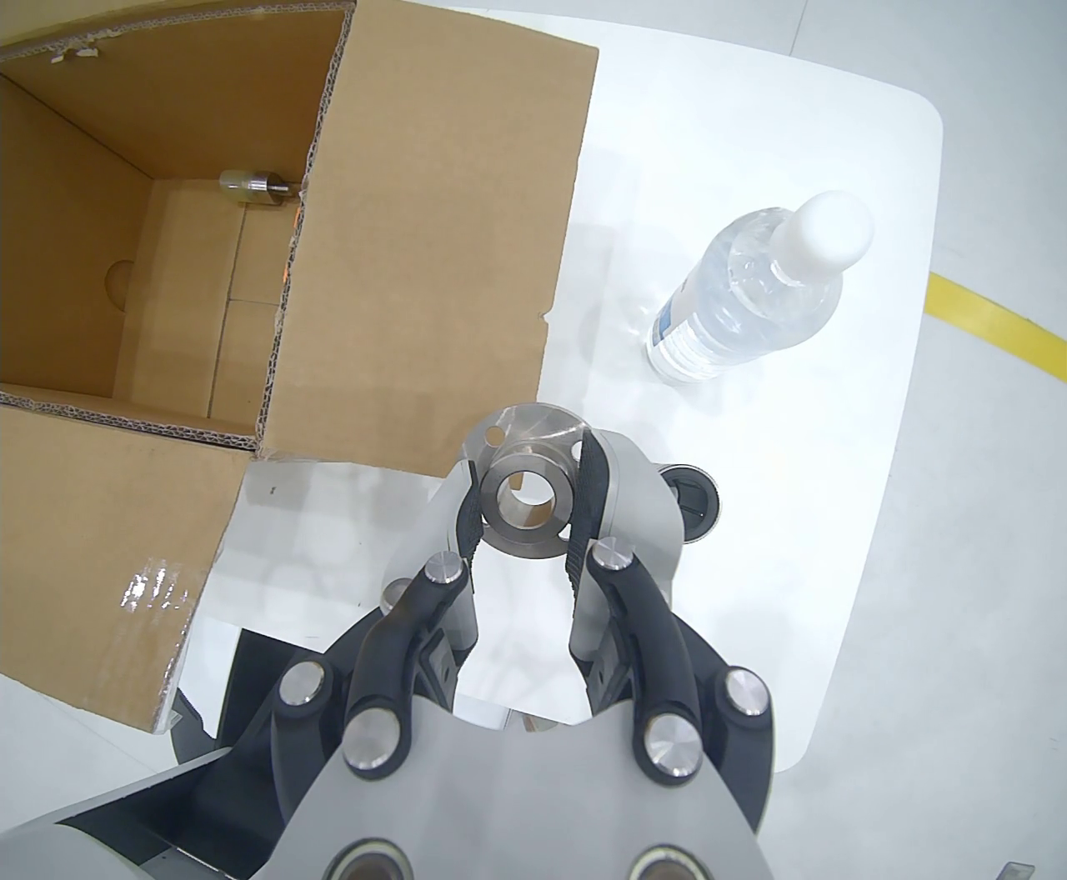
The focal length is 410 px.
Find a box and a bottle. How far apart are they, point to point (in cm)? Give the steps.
Box: at (179, 331), depth: about 36.1 cm
Bottle: at (764, 285), depth: about 17.2 cm
Difference in the image plane: about 42.9 cm
Depth difference = 36.1 - 17.2 = 18.9 cm
Distance = sqrt(difference in the image plane^2 + depth difference^2) = sqrt(42.9^2 + 18.9^2) = 46.9 cm
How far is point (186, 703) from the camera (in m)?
0.650
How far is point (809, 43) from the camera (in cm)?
95.9
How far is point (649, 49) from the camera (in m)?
0.327
